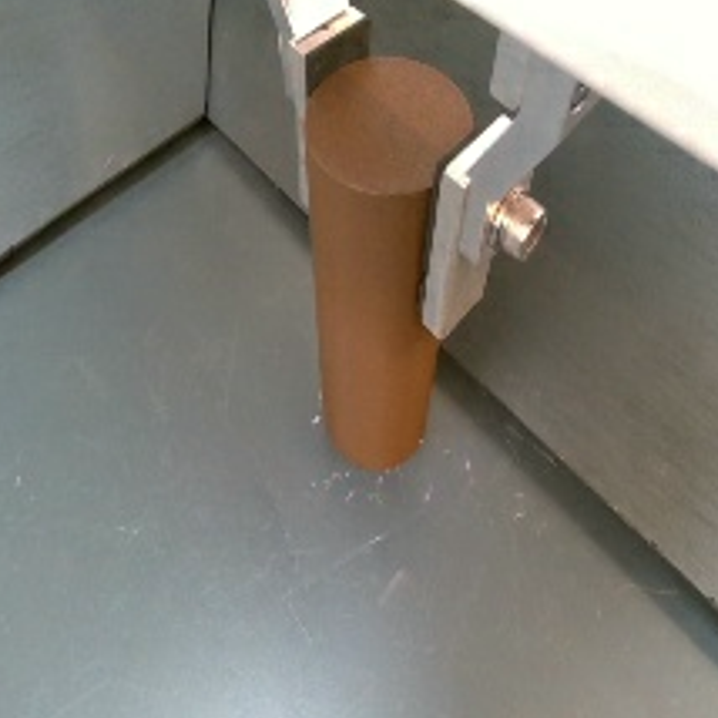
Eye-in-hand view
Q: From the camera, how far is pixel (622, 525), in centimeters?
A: 18.5 cm
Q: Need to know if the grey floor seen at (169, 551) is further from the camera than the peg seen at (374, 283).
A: Yes
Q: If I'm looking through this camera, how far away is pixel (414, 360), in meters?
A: 0.157 m
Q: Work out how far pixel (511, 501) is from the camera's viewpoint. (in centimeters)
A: 19.0 cm
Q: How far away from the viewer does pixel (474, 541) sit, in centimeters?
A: 18.3 cm
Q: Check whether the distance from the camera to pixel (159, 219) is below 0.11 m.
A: No
